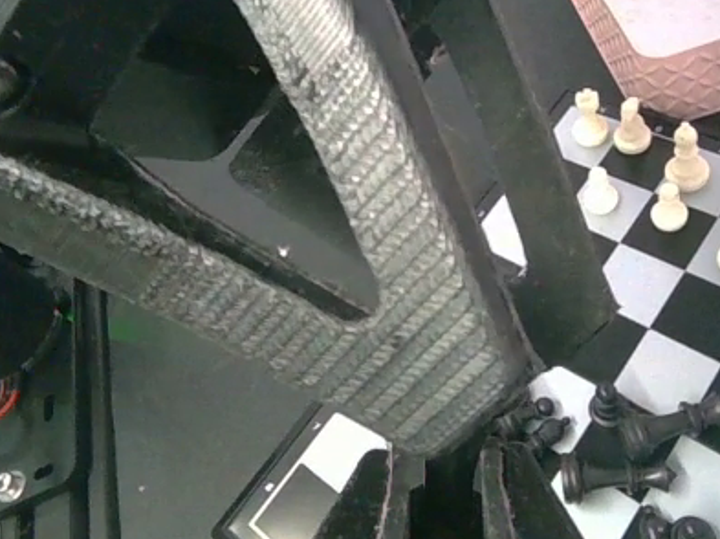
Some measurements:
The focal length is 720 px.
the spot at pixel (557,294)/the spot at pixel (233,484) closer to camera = the spot at pixel (557,294)
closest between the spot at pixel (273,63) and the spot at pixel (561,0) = the spot at pixel (273,63)
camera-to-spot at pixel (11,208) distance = 3.2 inches
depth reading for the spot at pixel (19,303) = 15.3 inches
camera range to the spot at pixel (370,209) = 2.7 inches
